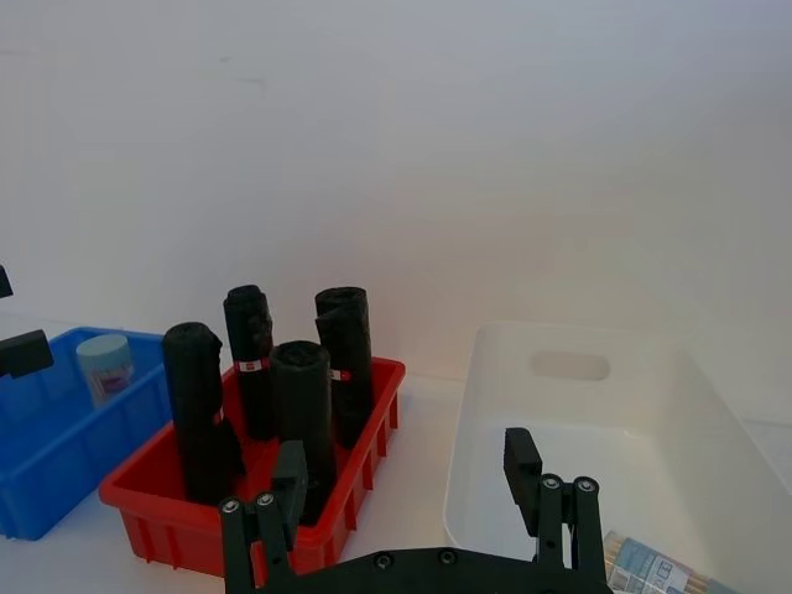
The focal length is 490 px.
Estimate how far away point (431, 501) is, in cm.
43.0
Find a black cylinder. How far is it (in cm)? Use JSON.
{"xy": [301, 361], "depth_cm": 33.5}
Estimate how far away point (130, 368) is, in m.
0.542
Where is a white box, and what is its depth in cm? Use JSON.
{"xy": [620, 408], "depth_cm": 48.7}
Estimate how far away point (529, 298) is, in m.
0.549
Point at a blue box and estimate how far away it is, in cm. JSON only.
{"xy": [62, 444], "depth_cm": 40.1}
